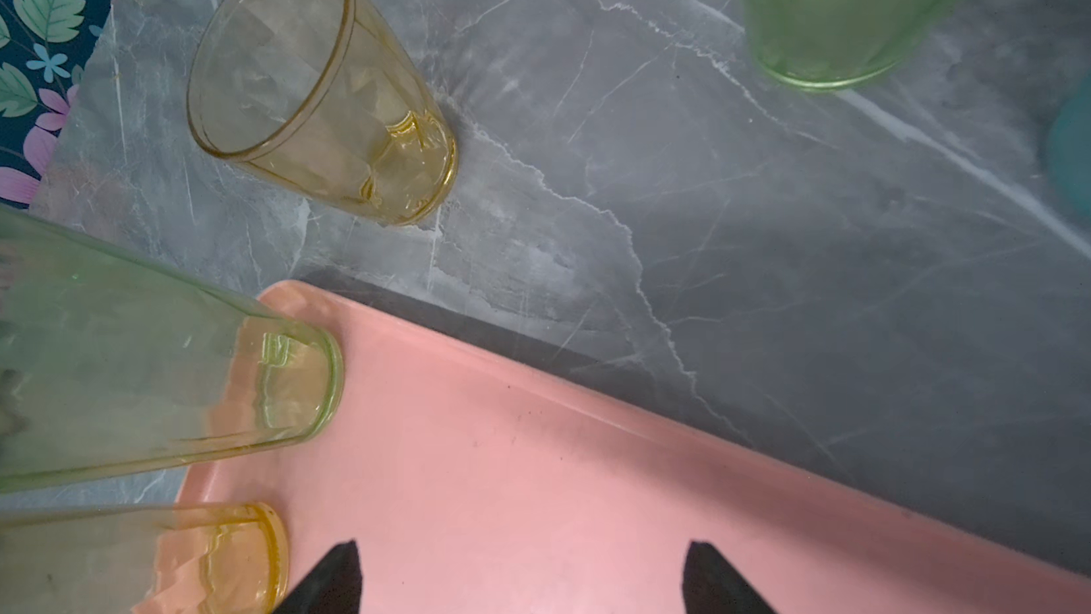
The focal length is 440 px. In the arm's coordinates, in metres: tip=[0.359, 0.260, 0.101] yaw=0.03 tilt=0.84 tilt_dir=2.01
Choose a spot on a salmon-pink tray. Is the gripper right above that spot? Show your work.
Salmon-pink tray: pixel (521, 500)
Where the gripper would land: (603, 514)
Gap right in the image: about -0.034 m
Gap up in the image: about 0.004 m
Image right, in the arm's axes = (cos(yaw), sin(yaw)) = (cos(0.03), sin(0.03)) = (1.000, 0.030)
Image up, in the arm's axes = (-sin(yaw), cos(yaw)) = (-0.030, 1.000)
Move = gap right * image right + gap up * image up = -0.034 * (1.000, 0.030) + 0.004 * (-0.030, 1.000) = (-0.034, 0.003) m
Target = tip + move = (0.359, 0.260) + (-0.034, 0.003) = (0.325, 0.263) m
Length of the move = sqrt((-0.034)^2 + 0.003^2) = 0.034 m
Lined up (within 0.02 m)? 0.034 >= 0.02, so no
